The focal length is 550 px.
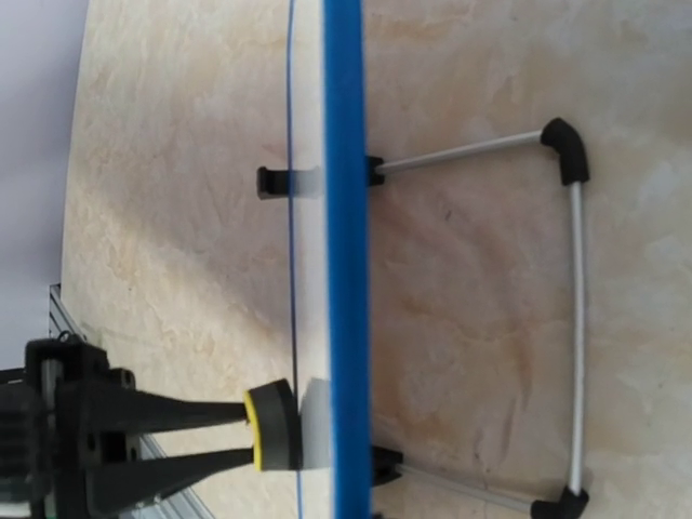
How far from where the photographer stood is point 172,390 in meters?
0.46

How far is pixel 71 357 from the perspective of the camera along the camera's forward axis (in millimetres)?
244

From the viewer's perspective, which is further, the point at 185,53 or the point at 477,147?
the point at 185,53

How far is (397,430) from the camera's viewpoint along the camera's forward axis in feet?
0.89

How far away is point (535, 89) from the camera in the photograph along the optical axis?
20.6cm

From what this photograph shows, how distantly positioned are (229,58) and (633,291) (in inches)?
11.62

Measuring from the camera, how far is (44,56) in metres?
0.60

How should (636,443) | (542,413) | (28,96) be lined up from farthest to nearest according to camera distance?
(28,96), (542,413), (636,443)

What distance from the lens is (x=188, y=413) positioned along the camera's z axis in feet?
0.75

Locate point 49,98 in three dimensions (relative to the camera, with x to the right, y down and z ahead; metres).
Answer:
(-0.365, -0.201, 0.627)

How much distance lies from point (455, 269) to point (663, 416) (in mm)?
104

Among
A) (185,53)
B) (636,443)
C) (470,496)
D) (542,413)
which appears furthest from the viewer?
(185,53)

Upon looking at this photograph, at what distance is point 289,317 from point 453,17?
0.19m

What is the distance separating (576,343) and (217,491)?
32.0cm

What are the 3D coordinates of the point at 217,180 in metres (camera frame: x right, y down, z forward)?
(-0.086, -0.056, 0.380)

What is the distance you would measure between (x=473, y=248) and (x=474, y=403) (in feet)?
0.23

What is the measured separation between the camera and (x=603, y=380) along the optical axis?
0.19 m

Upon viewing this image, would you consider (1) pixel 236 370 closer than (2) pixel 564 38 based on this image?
No

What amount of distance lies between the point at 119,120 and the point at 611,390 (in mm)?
492

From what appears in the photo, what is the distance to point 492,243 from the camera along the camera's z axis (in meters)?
0.23

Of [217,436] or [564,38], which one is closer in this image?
[564,38]

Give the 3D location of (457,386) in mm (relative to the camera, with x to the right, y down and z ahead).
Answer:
(53, 57, 242)

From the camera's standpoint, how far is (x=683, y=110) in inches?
6.51
